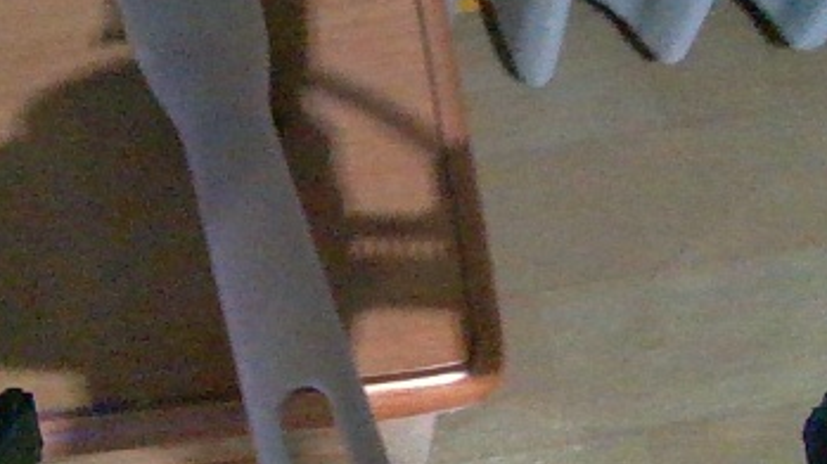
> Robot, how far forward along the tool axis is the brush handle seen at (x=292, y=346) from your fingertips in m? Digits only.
0.080
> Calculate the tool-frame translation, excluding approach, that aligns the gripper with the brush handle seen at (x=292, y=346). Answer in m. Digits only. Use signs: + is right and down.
-0.018, 0.052
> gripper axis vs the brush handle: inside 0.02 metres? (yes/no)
No.
